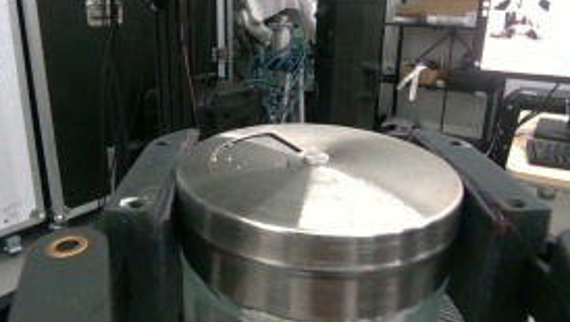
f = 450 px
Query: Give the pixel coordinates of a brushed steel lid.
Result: 317,192
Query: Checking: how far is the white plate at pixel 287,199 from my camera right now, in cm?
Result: can't see any white plate
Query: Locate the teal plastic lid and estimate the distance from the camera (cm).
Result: no teal plastic lid in this image
